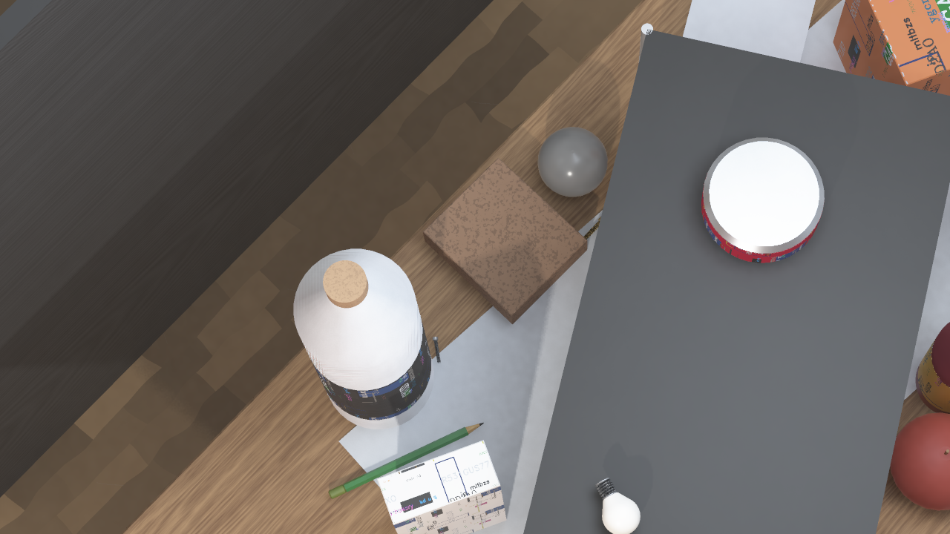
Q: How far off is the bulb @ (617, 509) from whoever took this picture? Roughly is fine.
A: ~6 ft
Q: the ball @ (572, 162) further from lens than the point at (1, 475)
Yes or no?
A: no
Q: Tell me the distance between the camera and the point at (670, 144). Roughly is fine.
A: ~6 ft
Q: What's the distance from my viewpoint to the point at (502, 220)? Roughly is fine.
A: ~7 ft
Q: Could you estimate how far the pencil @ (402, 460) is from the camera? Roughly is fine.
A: ~6 ft
